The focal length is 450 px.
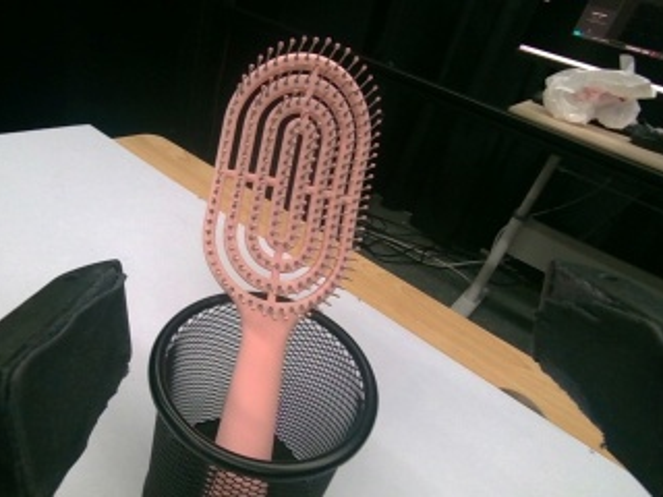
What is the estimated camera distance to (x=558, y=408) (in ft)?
1.29

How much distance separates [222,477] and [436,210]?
2.01 m

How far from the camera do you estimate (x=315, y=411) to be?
226 millimetres

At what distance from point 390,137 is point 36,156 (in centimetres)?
178.8

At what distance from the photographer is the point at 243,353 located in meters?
0.19

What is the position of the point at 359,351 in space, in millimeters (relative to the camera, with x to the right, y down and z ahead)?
(12, 45, 199)

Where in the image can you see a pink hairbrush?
(291,208)

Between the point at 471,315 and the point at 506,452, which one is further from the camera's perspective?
the point at 471,315

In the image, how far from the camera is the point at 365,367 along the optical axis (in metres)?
0.19

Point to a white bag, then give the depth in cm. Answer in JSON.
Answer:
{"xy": [597, 94], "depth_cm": 113.2}

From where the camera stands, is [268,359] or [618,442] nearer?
[618,442]

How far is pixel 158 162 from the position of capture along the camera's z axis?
53.9 centimetres

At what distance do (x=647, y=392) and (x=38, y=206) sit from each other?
42.8 centimetres

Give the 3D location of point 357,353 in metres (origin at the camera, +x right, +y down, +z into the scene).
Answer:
(0.011, 0.046, 0.199)

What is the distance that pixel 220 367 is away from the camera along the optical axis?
0.22 m

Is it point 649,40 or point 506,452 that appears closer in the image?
point 506,452

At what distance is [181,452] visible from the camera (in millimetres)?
153

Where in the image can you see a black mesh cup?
(322,384)

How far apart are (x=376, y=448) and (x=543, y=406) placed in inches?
7.28

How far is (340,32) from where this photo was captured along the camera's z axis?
168.8 cm
